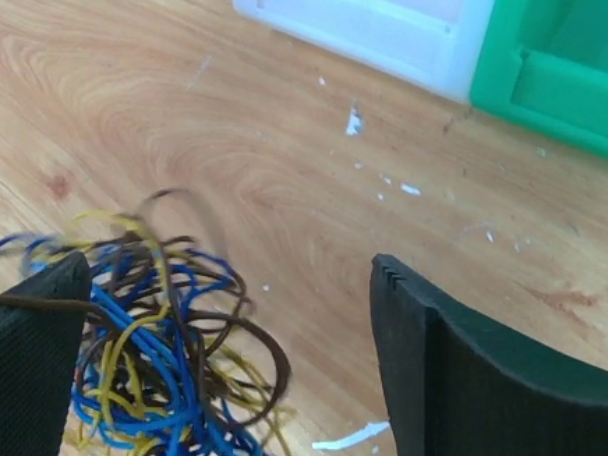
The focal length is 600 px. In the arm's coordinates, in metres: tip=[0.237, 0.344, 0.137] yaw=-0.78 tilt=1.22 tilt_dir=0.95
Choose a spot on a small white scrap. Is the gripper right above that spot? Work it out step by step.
Small white scrap: at (373, 430)
Where the gripper would land: (358, 321)
Error right in the image ~ 0.003 m
Error up in the image ~ -0.043 m
Image right, in the arm's axes = (cos(yaw), sin(yaw)) = (cos(-0.78), sin(-0.78)) = (0.711, -0.703)
Image up, in the arm's axes = (-sin(yaw), cos(yaw)) = (0.703, 0.711)
Move = error right * image right + error up * image up = 0.003 * (0.711, -0.703) + (-0.043) * (0.703, 0.711) = (-0.028, -0.033) m
Target = tip + move = (0.237, 0.344) + (-0.028, -0.033) = (0.209, 0.311) m
Distance to move = sqrt((-0.028)**2 + (-0.033)**2) = 0.043 m
Lined up (within 0.02 m)? 0.043 >= 0.02, so no
